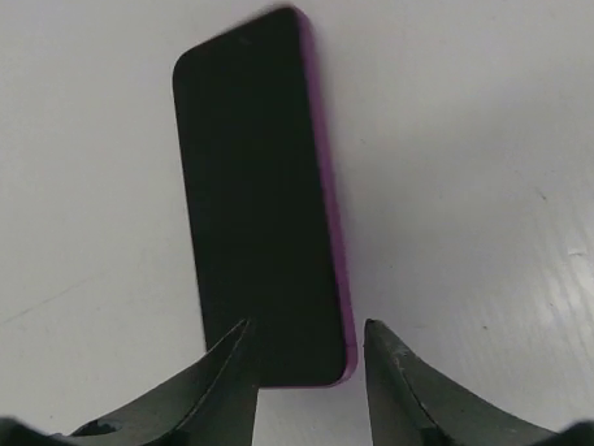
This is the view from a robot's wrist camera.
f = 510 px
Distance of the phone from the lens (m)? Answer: ~0.215 m
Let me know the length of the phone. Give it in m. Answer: ~0.154 m
